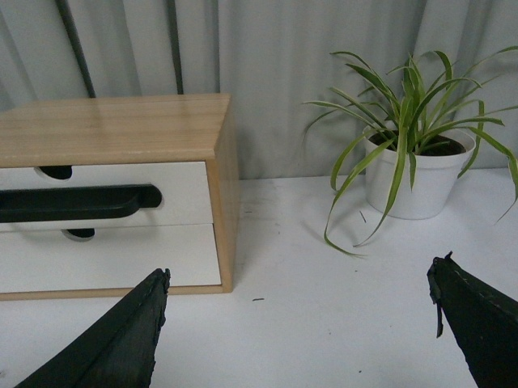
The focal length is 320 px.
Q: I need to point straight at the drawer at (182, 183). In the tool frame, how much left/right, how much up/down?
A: 9.1 cm to the left and 9.0 cm down
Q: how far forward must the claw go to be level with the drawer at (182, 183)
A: about 23.1 cm
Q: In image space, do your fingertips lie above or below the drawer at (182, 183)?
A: below
